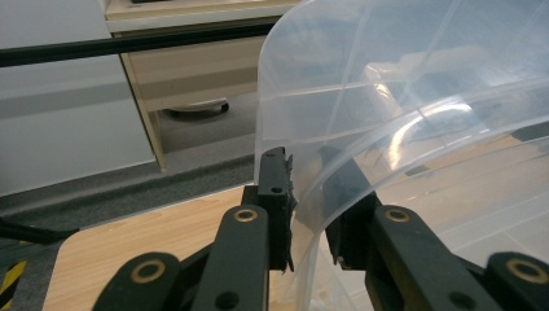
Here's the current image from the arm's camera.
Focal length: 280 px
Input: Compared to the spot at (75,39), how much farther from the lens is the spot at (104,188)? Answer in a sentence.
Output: The depth gap between the spot at (75,39) and the farther spot at (104,188) is 0.33 metres.
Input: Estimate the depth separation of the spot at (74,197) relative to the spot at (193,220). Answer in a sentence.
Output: Compared with the spot at (193,220), the spot at (74,197) is farther from the lens by 0.90 metres.
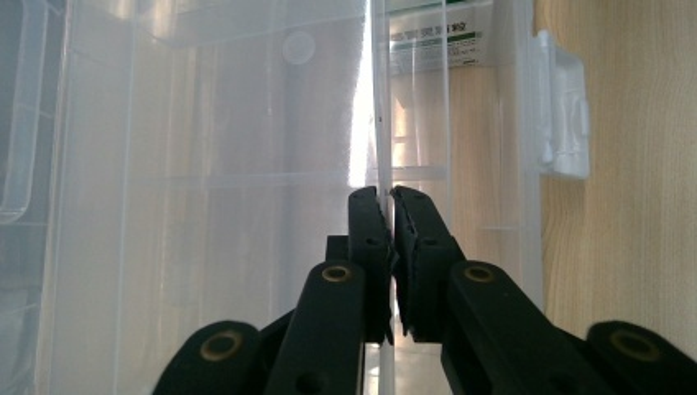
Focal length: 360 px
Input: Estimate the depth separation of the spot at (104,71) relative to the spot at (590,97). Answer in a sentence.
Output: Compared with the spot at (590,97), the spot at (104,71) is farther from the lens by 0.04 metres.
